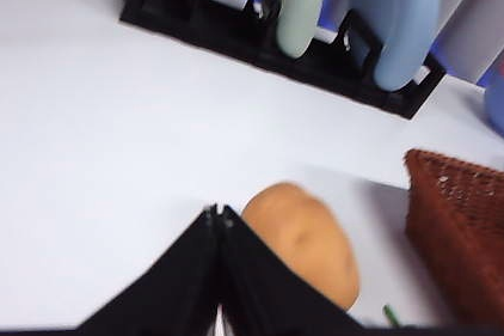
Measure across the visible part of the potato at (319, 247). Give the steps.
True size ≈ 8.2 cm
Opposite edges: (262, 190), (360, 288)
Apparent size = √((360 - 262)² + (288 - 190)²) = 139 px
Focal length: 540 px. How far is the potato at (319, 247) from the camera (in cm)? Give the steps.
Distance from the camera = focal length × true size / apparent size = 540 × 8.2 / 139 = 31.9 cm
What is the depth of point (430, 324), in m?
0.397
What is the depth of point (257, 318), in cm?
8.1
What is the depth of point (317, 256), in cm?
31.2
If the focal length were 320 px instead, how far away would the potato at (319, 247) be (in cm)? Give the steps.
Distance from the camera = focal length × true size / apparent size = 320 × 8.2 / 139 = 18.9 cm
